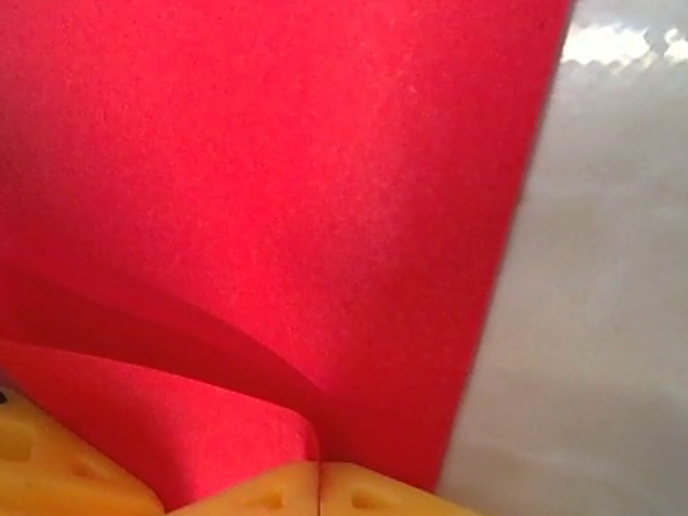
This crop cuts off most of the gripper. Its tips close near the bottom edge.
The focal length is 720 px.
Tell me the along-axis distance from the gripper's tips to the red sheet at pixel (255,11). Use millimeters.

15 mm.

